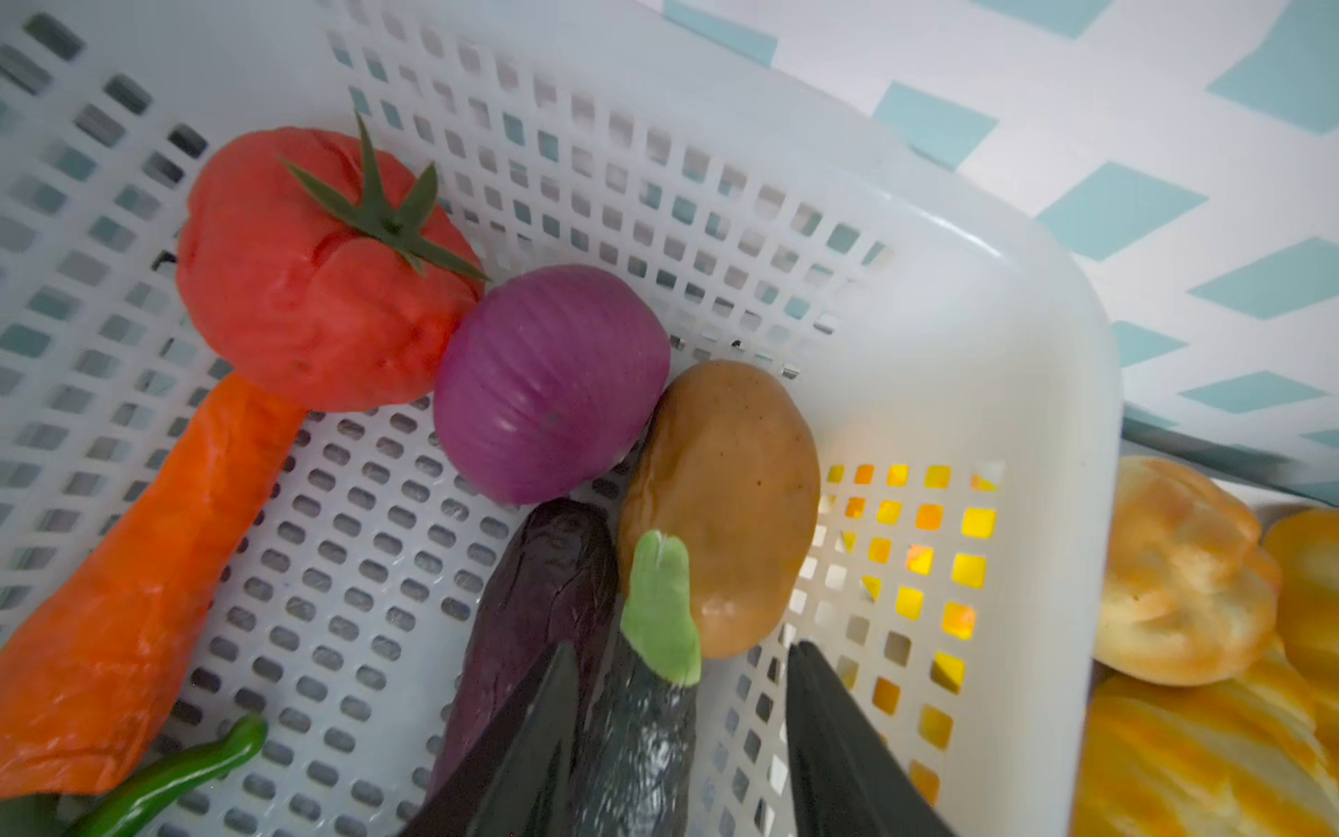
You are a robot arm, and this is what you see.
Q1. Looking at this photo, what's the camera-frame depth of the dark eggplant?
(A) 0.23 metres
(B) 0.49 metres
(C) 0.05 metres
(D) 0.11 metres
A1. (D) 0.11 metres

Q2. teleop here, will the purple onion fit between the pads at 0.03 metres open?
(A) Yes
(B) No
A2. (B) No

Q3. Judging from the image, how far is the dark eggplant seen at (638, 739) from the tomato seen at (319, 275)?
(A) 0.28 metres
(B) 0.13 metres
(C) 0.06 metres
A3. (B) 0.13 metres

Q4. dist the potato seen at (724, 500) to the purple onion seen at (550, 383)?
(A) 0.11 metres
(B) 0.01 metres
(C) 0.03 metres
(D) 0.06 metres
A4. (D) 0.06 metres

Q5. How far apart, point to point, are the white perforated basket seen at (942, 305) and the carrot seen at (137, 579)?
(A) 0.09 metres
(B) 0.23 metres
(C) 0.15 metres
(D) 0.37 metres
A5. (B) 0.23 metres

